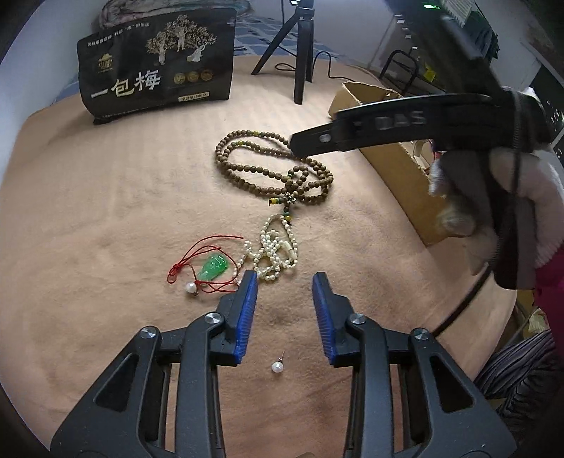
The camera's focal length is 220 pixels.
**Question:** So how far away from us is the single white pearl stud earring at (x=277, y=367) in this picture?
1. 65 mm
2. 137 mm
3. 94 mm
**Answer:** 2

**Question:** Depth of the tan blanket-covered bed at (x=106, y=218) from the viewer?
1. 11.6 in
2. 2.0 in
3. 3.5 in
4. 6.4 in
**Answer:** 4

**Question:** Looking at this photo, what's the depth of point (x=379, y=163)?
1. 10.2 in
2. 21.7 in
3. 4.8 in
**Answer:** 1

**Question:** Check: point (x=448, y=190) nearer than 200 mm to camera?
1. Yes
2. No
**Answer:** 1

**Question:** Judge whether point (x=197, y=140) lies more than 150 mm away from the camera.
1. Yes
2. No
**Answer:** 1

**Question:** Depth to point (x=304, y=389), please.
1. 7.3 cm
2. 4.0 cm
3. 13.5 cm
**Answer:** 3

